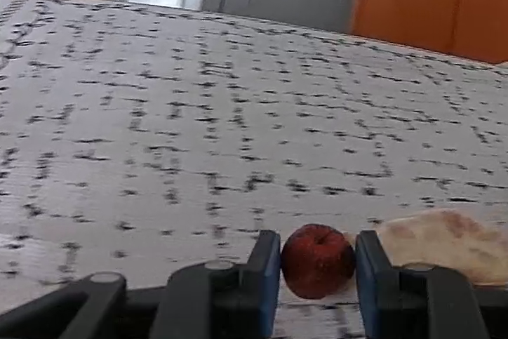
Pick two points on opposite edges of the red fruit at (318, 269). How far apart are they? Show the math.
Physical size ≈ 2.0 cm
Edges: (318, 224), (318, 298)
Apparent size = 298 − 224 = 74 px
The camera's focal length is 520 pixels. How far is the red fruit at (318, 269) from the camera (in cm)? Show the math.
Depth = focal length × physical size ÷ apparent size = 520 × 2.0 ÷ 74 = 14.1 cm
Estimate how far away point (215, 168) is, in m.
0.277
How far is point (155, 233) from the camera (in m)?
0.226
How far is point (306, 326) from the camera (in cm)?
20.3
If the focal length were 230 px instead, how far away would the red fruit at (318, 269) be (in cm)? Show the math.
Depth = focal length × physical size ÷ apparent size = 230 × 2.0 ÷ 74 = 6.2 cm
